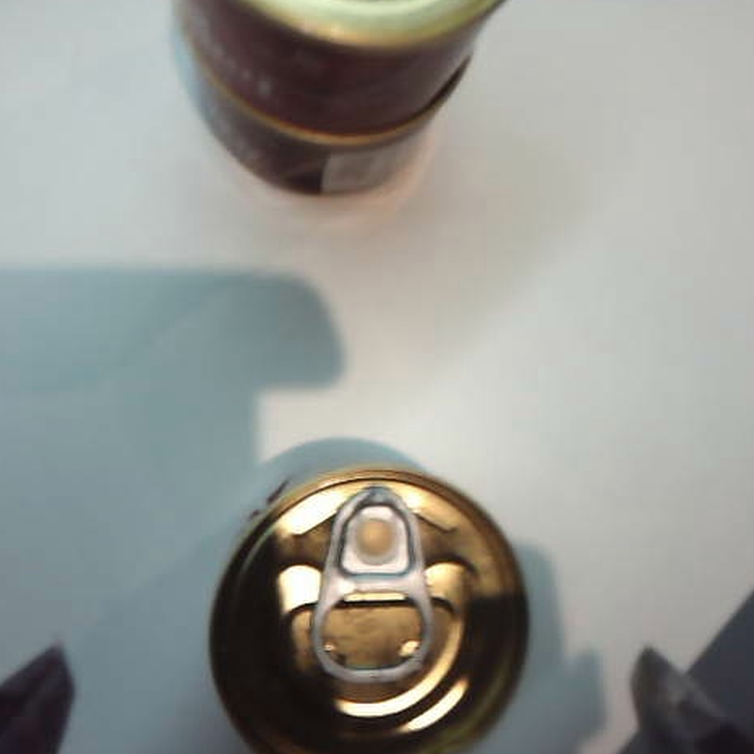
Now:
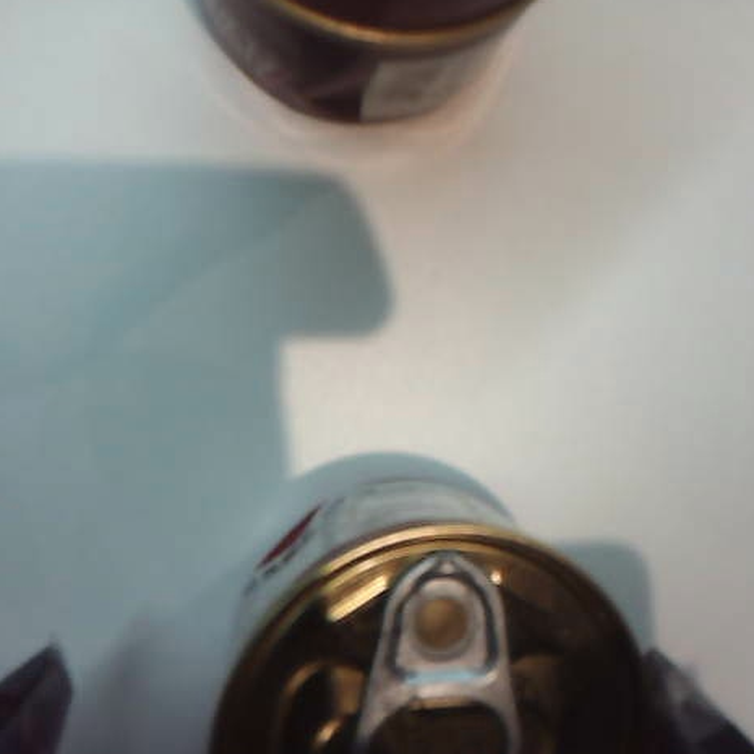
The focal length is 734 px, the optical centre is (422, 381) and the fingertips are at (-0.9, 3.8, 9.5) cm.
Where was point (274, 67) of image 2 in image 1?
[259, 155]
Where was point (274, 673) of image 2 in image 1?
[256, 573]
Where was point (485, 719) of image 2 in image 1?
[408, 608]
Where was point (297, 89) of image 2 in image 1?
[276, 171]
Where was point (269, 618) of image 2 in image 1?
[252, 533]
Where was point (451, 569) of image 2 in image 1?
[381, 499]
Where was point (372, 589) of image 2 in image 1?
[325, 513]
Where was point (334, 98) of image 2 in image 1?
[303, 176]
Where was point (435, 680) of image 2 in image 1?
[371, 578]
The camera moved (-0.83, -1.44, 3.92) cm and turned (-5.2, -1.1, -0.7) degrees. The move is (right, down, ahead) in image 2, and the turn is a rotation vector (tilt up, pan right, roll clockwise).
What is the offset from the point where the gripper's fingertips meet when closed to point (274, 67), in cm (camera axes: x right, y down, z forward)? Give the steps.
Match in image 1: (259, 155)
Lens distortion: small, but the shift is too small to rely on once the turn is undone
Depth ≈ 10.5 cm
Right of the camera = (x - centre x) · depth / focal length = (274 - 422) · 10.5 / 734 = -2.1 cm
Down from the camera = (y - centre y) · depth / focal length = (67 - 381) · 10.5 / 734 = -4.5 cm
Offset = (right, down, depth) - fingertips = (-2.1, -4.5, 10.5) - (-0.9, 3.8, 9.5) = (-1.2, -8.3, 1.0) cm
If I closed now, would that point be between the fingertips? no
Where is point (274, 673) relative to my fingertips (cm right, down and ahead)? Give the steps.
Match in image 1: (256, 573)
Lens distortion: small
With the camera's turn undone = (256, 573) rotated by (5.2, 1.1, 0.7) degrees = (272, 501)
Parallax in y = 501 - 673 = -172 px
Pixels from centre = 501 - 381 = 120 px
Depth = (focal length · move down - pixels from centre · move ahead) / parallax = (734 · (-1.44) - 120 · 3.92) / (-172) = (-1056.96 - 470.4) / (-172) = -1527.36 / (-172) = 8.9 cm
Right of the camera = (x - centre x) · depth / focal length = (274 - 422) · 8.9 / 734 = -1.8 cm
Down from the camera = (y - centre y) · depth / focal length = (673 - 381) · 8.9 / 734 = 3.5 cm
Offset = (right, down, depth) - fingertips = (-1.8, 3.5, 8.9) - (-0.9, 3.8, 9.5) = (-0.9, -0.3, -0.6) cm
If I closed now, would that point be between the fingertips? yes
